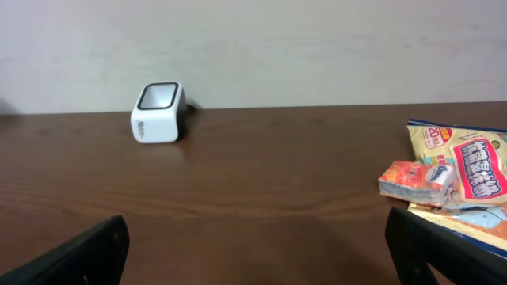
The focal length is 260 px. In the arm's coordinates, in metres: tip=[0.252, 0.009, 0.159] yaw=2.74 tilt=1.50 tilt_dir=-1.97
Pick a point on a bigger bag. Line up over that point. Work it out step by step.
Bigger bag: pixel (464, 154)
Where the gripper would land: below the image
Error right in the image: about 0.263 m
Error up in the image: about 0.214 m
Image right, in the arm's axes = (cos(yaw), sin(yaw)) = (cos(2.74), sin(2.74)) = (-0.920, 0.391)
Image up, in the arm's axes = (-sin(yaw), cos(yaw)) = (-0.391, -0.920)
Move = error right * image right + error up * image up = 0.263 * (-0.920, 0.391) + 0.214 * (-0.391, -0.920) = (-0.326, -0.094) m
New position = tip + move = (0.252, 0.009) + (-0.326, -0.094) = (-0.074, -0.085) m
Length of the move = sqrt((-0.326)^2 + (-0.094)^2) = 0.339 m
Lined up to begin with (within 0.02 m)? 0.339 >= 0.02, so no
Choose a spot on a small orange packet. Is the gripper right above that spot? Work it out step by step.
Small orange packet: pixel (416, 181)
Where the gripper would land: below the image
Error right in the image: about 0.192 m
Error up in the image: about 0.186 m
Image right, in the arm's axes = (cos(yaw), sin(yaw)) = (cos(2.74), sin(2.74)) = (-0.920, 0.391)
Image up, in the arm's axes = (-sin(yaw), cos(yaw)) = (-0.391, -0.920)
Move = error right * image right + error up * image up = 0.192 * (-0.920, 0.391) + 0.186 * (-0.391, -0.920) = (-0.249, -0.096) m
New position = tip + move = (0.252, 0.009) + (-0.249, -0.096) = (0.003, -0.087) m
Length of the move = sqrt((-0.249)^2 + (-0.096)^2) = 0.267 m
Lined up (within 0.02 m)? 0.267 >= 0.02, so no
